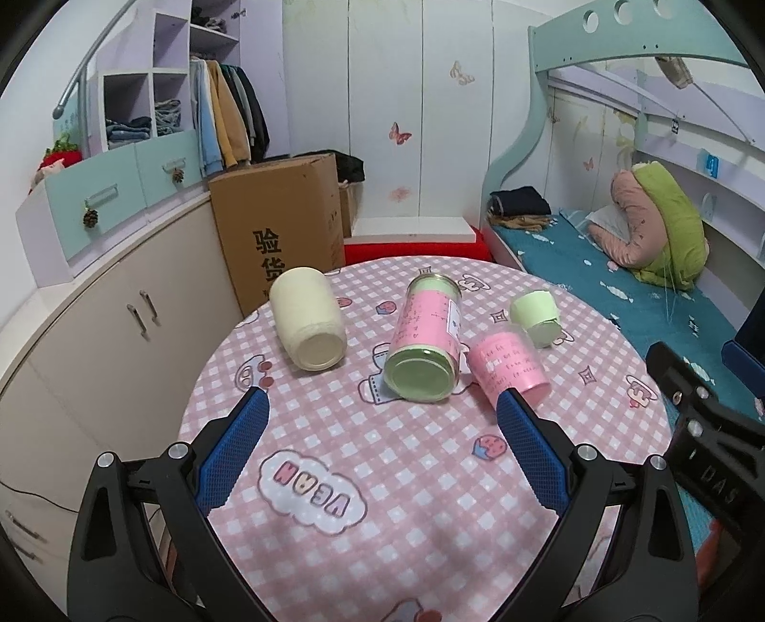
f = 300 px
When the green lid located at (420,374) is moved to the cardboard box located at (277,212), is the motion up or down in the image?
up
Which horizontal direction does the green lid take toward the cardboard box located at (277,212) in this image, right or left?
left
With respect to the green cup located at (535,312), does the cardboard box located at (277,212) appear down or up in the frame?
up
Toward the green cup located at (535,312), how far does the pink cup located at (503,361) need to go in each camera direction: left/right, up/down, forward/back?
6.6 centimeters to the right, 4.2 centimeters up and 6.1 centimeters forward
With the camera as the reference point, is the cardboard box located at (277,212) closer or farther than the green cup located at (535,312)?
farther
Does the green lid exceed the width that fits between gripper fingers opened to 9 centimeters? Yes or no?
no
If the robot picked up the green lid and set it down at the cardboard box located at (277,212), would the object move farther from the camera or closer to the camera?
farther
